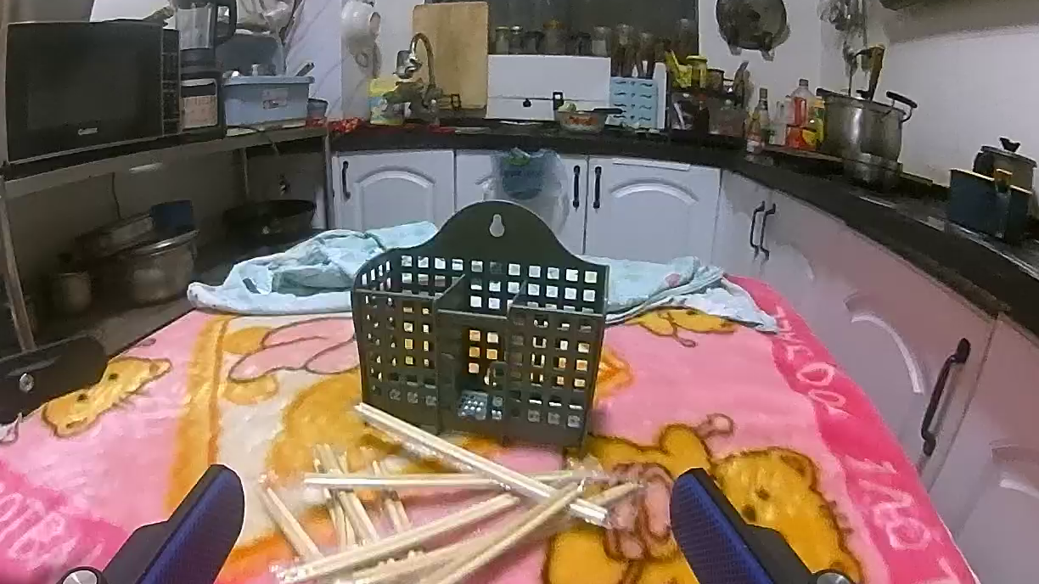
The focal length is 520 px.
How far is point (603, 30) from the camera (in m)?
1.81
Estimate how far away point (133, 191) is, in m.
1.27
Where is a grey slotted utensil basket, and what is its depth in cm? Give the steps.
Location: (478, 328)
Edges: (352, 303), (603, 332)
Size in the image = √((603 − 352)² + (332 − 303)²) = 253 px
True size ≈ 17.5 cm
Depth = focal length × true size / size in the image = 520 × 17.5 / 253 = 36.0 cm
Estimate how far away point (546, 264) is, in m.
0.39
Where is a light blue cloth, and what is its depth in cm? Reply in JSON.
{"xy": [308, 278], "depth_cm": 67.3}
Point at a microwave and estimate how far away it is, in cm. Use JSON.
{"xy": [63, 87], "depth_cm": 67.7}
